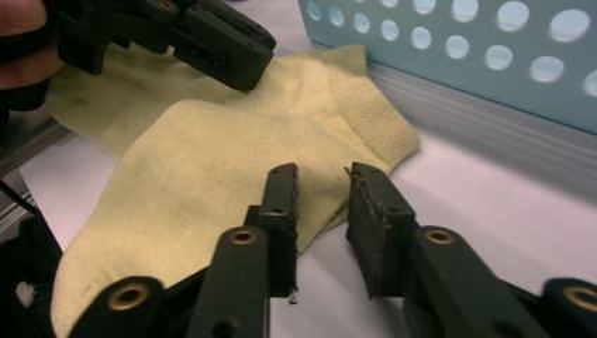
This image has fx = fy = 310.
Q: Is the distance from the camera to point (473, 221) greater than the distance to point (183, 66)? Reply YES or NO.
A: NO
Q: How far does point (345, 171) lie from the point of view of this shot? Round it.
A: 0.10 m.
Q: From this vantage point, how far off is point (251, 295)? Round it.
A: It's about 0.05 m away.
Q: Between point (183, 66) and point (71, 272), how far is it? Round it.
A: It's about 0.12 m.
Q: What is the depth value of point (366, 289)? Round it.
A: The depth is 0.10 m.
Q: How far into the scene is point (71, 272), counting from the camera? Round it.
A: Estimated at 0.10 m.
